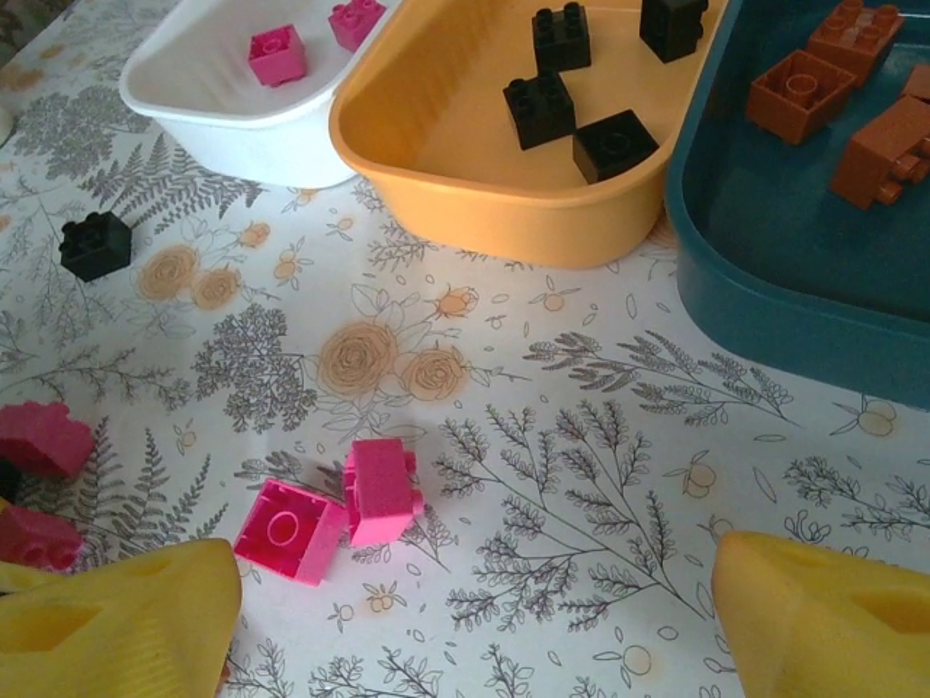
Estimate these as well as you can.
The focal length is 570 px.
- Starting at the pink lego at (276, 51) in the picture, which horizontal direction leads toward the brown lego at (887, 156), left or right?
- Right
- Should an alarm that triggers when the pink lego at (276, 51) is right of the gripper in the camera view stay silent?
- Yes
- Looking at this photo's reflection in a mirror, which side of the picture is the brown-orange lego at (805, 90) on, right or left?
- Left
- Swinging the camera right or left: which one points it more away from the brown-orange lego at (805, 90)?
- Left
